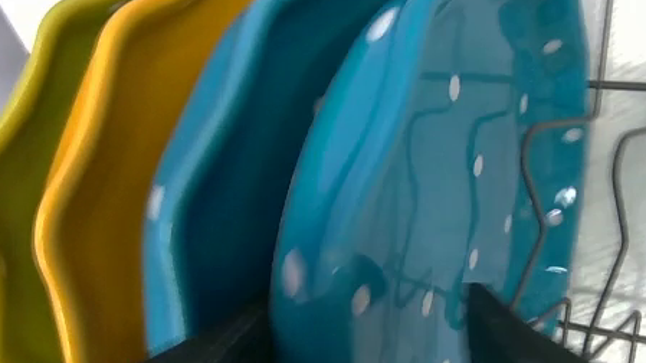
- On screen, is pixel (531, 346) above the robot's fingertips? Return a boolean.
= false
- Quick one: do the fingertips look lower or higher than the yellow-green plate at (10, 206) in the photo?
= lower
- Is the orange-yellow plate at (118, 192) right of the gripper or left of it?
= left
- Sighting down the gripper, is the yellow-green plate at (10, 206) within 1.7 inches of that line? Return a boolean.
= false
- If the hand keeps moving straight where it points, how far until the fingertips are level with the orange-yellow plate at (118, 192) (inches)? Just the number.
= 0.5
